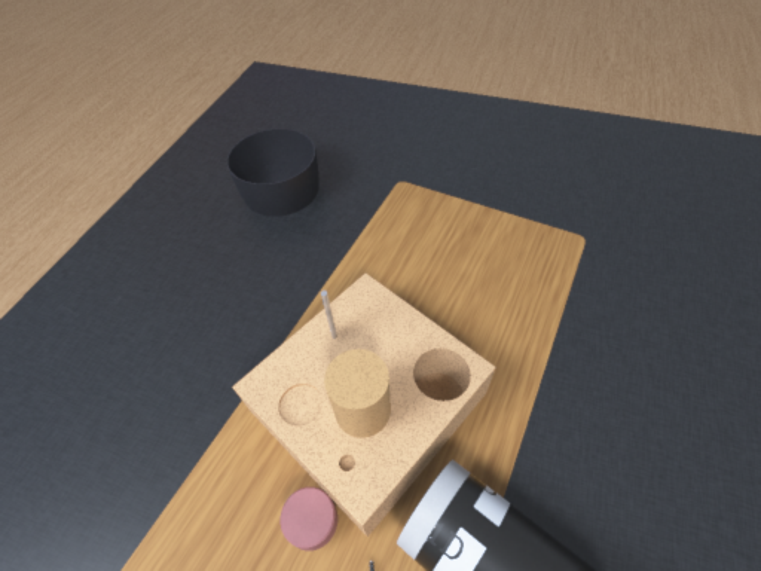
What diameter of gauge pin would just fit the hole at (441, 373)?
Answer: around 4.6 centimetres
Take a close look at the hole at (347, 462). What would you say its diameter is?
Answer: around 1.2 centimetres
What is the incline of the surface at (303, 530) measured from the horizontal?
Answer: around 0°
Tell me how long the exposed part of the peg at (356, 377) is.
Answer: around 5.8 centimetres
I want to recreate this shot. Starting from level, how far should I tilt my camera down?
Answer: around 54°
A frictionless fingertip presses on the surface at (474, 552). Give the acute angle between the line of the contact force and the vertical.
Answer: around 18°
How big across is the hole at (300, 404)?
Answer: around 3.4 centimetres
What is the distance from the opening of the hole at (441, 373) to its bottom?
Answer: around 4.7 centimetres
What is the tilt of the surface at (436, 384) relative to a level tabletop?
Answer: around 0°
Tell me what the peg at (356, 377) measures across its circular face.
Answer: around 4.3 centimetres
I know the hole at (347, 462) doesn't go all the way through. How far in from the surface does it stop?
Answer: around 0.7 centimetres
